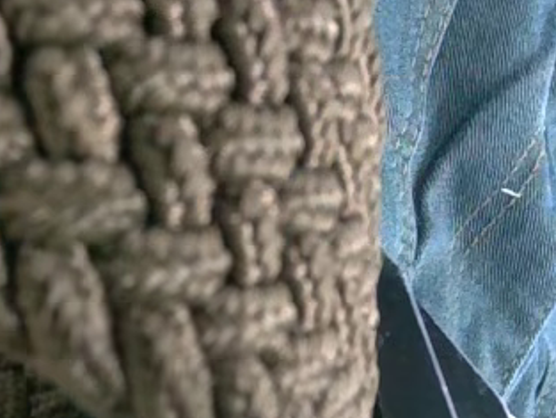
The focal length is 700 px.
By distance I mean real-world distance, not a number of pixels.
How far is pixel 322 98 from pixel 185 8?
0.013 m

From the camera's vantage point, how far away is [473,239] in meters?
0.188

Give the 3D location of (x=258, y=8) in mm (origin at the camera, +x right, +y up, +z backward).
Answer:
(-2, 15, -53)

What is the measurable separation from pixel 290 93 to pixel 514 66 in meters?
0.159

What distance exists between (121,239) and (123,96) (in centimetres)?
1.0

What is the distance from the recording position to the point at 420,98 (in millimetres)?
170

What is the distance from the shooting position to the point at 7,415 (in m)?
0.066

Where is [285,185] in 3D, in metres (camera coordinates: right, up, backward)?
(0.000, 0.002, -0.055)

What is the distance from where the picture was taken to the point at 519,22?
7.79 inches

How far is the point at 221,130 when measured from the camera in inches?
2.05

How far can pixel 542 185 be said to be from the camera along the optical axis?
0.210 metres

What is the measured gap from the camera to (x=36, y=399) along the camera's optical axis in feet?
0.219

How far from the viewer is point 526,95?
0.658ft

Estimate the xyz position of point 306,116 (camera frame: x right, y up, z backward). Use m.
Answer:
(0.002, 0.007, -0.056)

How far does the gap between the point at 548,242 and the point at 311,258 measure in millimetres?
179

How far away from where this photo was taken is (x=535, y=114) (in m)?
0.204
